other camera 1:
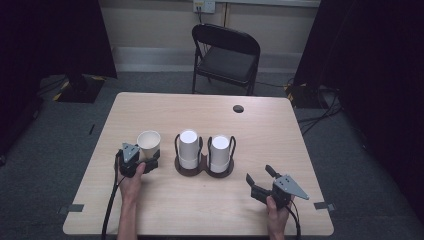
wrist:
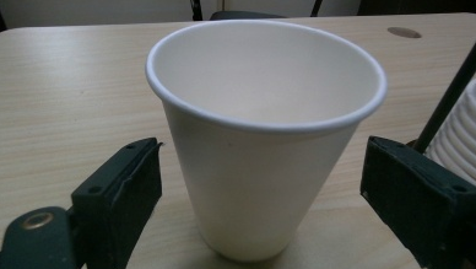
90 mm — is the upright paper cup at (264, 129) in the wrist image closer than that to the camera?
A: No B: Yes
B
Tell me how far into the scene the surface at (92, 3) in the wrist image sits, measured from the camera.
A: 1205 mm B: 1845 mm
A
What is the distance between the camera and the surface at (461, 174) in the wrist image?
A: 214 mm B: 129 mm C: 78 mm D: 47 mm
B
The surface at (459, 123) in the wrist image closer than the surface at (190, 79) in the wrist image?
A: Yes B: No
B
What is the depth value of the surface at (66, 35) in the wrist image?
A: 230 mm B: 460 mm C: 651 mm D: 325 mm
D
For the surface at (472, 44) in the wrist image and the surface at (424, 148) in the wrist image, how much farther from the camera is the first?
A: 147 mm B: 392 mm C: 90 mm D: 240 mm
D
